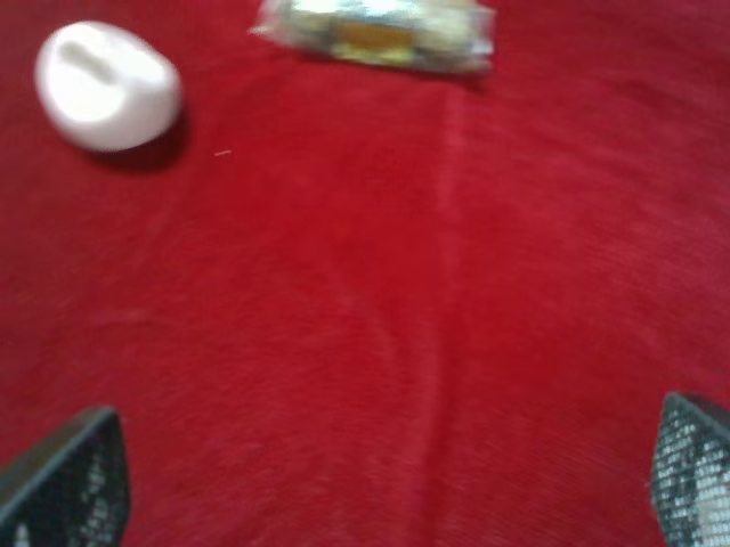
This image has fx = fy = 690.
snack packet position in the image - (376, 27)
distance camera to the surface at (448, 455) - 33.7 cm
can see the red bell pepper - No
